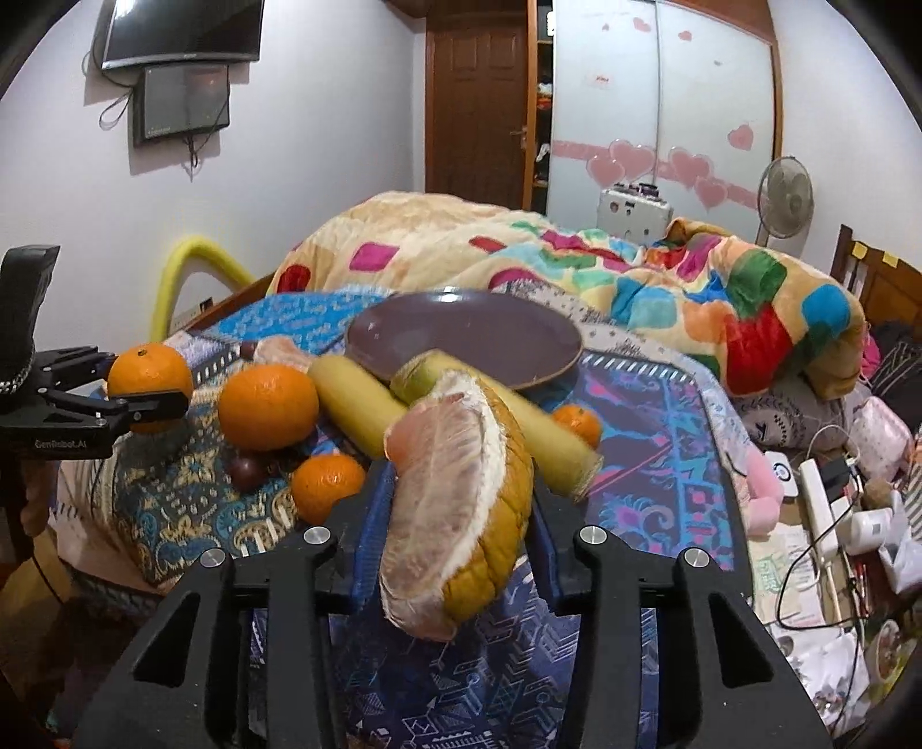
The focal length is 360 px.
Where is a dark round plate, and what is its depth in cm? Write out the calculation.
Location: (513, 339)
Edges: (347, 330), (581, 344)
Span in pixels = √((581 - 347)² + (344 - 330)²) = 234 px
Actual span ≈ 19.1 cm
Depth = focal length · actual span / span in pixels = 360 · 19.1 / 234 = 29.4 cm
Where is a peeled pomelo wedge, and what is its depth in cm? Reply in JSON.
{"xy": [459, 456], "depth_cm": 9.3}
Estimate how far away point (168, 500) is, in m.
0.149
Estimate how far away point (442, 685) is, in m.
0.094
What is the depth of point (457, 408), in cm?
10.6
